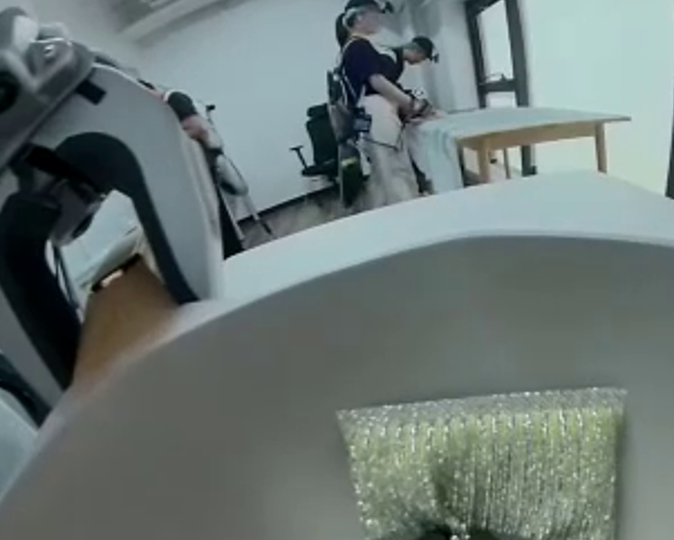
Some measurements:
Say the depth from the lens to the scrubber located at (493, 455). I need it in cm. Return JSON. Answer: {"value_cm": 9.2}
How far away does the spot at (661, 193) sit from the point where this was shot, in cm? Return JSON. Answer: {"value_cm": 127.9}
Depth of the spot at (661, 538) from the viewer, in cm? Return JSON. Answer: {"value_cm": 5.0}
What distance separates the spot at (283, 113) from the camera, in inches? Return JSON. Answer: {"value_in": 172.5}
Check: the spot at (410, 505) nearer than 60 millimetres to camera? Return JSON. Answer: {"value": false}
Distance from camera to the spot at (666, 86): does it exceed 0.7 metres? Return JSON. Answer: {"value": true}
